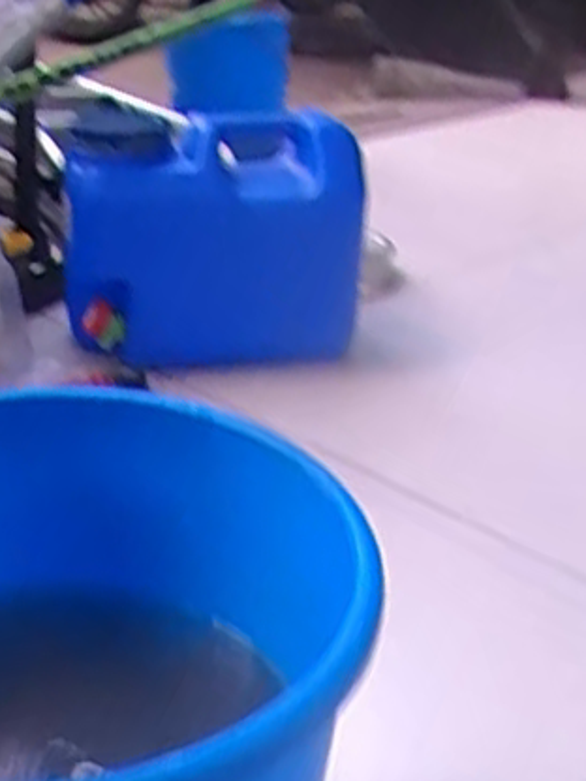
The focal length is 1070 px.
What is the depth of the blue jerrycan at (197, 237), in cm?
115.5
